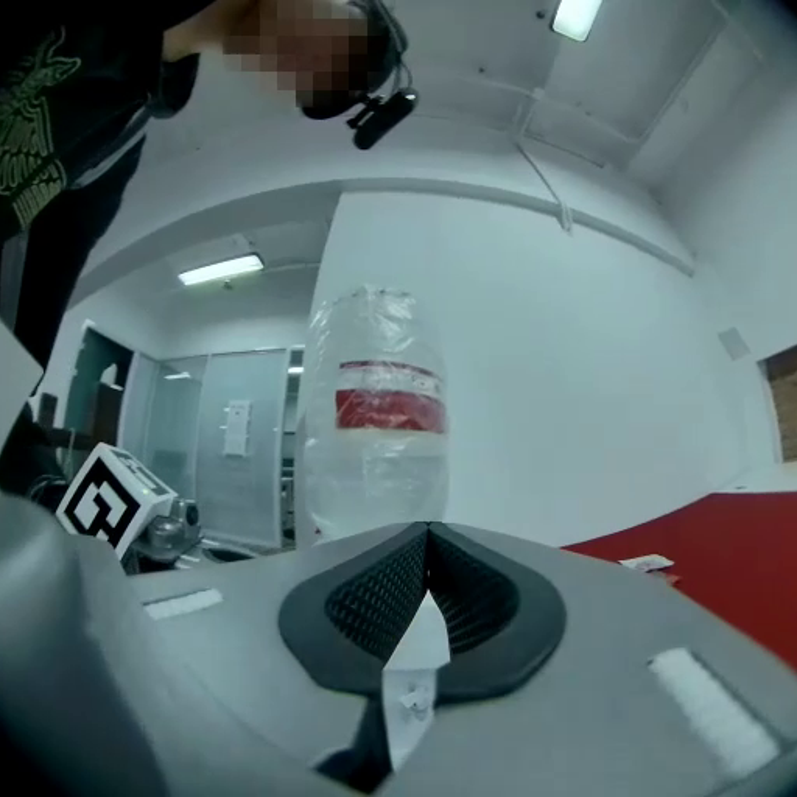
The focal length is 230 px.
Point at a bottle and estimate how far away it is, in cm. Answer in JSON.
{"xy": [375, 405], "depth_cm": 30.3}
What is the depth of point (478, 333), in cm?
63.6
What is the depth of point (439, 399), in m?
0.365
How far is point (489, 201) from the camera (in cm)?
77.9
